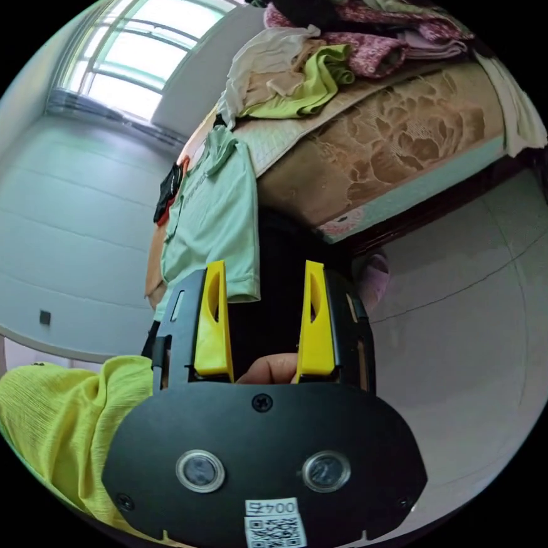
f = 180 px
Q: Would you say pixel <409, 221> or pixel <363, 222> is farther from the camera?
A: pixel <409, 221>
Q: camera to pixel <142, 327> distance pls
I need it in cm.
A: 125.2 centimeters
Q: Length of the straight line joining pixel <358, 172> and pixel <409, 221> in cm?
A: 39.8 centimeters
